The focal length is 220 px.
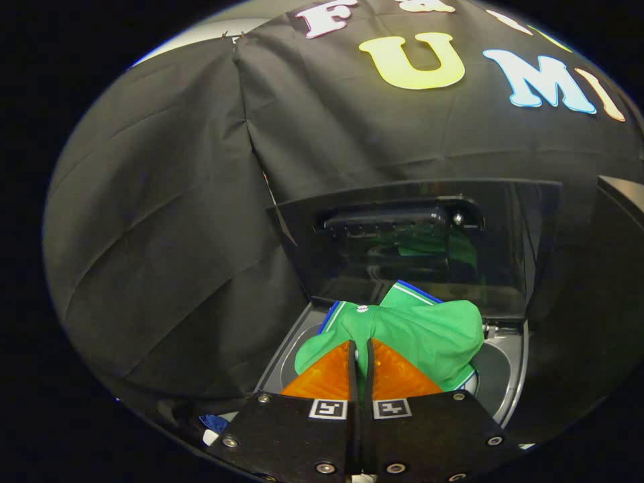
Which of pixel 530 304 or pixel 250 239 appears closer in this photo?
pixel 530 304

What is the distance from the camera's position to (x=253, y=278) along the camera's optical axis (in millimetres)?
721

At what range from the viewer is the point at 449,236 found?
0.702ft

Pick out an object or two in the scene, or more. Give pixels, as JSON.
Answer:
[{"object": "washing machine", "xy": [512, 375]}, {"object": "green garment", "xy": [426, 332]}, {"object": "dark transparent lid", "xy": [412, 235]}]

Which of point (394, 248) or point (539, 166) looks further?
point (539, 166)

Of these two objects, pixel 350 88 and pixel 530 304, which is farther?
pixel 350 88

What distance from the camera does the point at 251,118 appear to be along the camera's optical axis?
0.651 meters

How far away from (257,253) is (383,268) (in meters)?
0.534

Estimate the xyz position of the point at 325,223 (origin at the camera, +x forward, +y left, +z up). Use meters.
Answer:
(0.303, -0.004, 0.029)

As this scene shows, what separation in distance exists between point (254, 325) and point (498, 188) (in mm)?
800

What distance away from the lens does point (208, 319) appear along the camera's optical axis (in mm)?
603

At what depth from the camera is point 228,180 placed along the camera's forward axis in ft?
2.142

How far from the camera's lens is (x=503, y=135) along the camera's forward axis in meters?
0.408

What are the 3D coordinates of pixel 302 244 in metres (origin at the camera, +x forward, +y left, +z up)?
(0.356, 0.032, -0.005)

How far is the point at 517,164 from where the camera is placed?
42.5cm

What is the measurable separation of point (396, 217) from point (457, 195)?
0.239ft

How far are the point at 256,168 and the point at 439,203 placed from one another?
0.672 meters

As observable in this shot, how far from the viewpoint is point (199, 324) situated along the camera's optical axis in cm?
57.7
